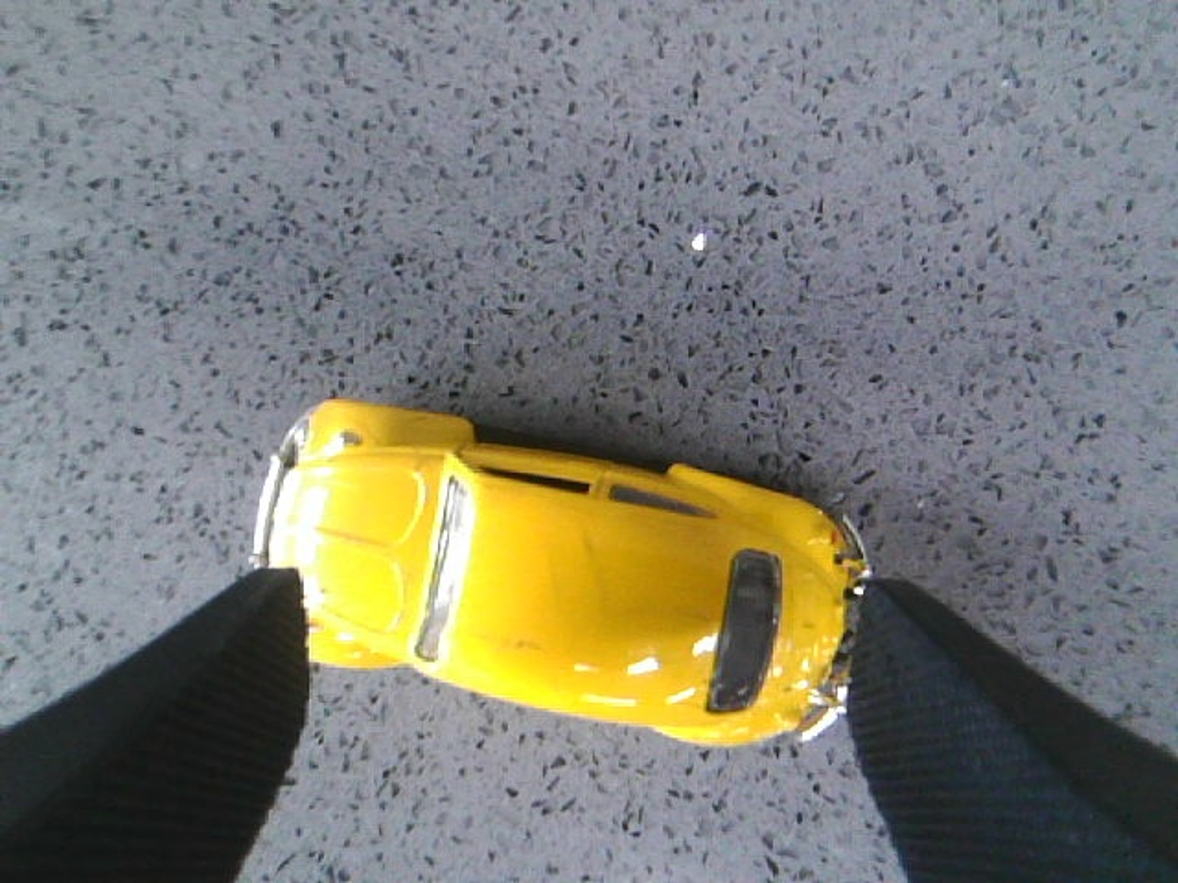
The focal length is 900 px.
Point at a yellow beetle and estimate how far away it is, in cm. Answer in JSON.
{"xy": [676, 598], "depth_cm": 14.9}
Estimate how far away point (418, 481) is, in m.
0.151
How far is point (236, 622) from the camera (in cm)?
10.2
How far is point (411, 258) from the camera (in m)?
0.187
